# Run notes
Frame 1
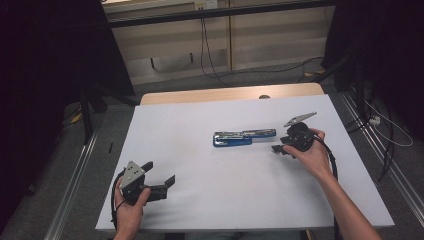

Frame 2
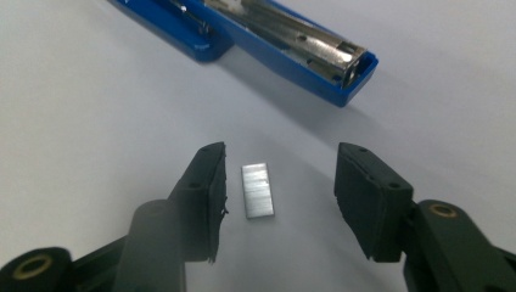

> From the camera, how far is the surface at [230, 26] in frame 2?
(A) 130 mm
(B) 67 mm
(A)
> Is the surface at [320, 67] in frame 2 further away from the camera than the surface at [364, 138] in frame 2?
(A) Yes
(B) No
(B)
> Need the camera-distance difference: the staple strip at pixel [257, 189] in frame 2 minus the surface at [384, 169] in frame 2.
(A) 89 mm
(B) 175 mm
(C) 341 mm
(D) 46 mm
(D)
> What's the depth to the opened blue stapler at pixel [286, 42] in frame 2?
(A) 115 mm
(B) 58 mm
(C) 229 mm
(A)
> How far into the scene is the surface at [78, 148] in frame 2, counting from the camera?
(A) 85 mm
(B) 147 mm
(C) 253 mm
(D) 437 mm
(B)
